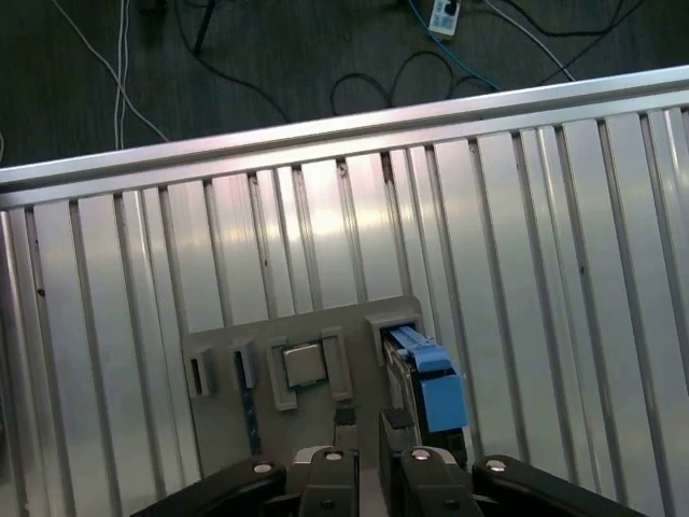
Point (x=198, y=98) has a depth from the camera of 1.220 m.
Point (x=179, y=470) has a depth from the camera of 0.368 m.
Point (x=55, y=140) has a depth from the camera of 1.219 m.
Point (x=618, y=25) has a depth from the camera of 1.256 m.
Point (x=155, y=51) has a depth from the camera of 1.224 m.
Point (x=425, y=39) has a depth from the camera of 1.237 m.
